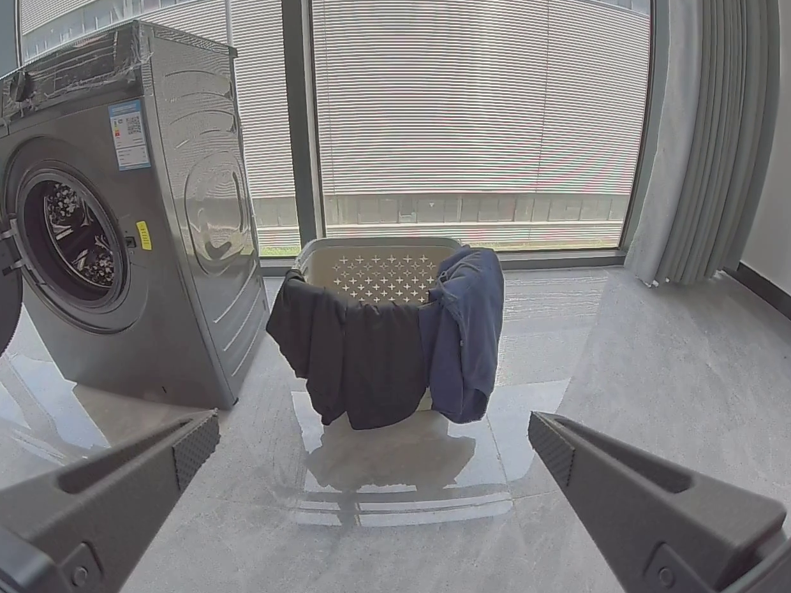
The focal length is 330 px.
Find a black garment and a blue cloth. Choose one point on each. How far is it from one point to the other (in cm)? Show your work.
Black garment: pixel (358, 356), depth ≈ 60.4 cm
Blue cloth: pixel (460, 319), depth ≈ 54.9 cm
Difference in the image plane ≈ 19.4 cm
Depth difference = 60.4 − 54.9 = 5.5 cm
Distance = √(difference in the image plane² + depth difference²) = √(19.4² + 5.5²) = 20.2 cm
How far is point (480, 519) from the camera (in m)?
0.490
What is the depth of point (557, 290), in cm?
120.0
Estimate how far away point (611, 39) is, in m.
1.017
